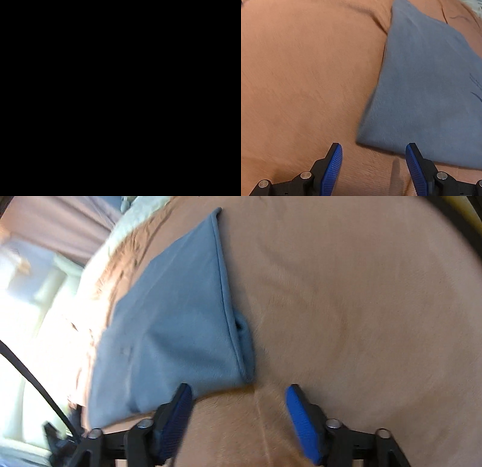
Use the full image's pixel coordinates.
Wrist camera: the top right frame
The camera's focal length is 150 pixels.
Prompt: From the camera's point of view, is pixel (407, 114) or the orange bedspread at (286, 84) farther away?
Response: pixel (407, 114)

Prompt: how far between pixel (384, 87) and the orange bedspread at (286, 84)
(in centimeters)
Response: 10.3 centimeters

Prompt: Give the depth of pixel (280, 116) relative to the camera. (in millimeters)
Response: 115 millimeters

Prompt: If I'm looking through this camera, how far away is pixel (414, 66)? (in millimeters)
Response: 198 millimeters

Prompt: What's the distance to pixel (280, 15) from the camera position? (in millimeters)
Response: 154 millimeters

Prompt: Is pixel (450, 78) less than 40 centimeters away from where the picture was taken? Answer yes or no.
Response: yes

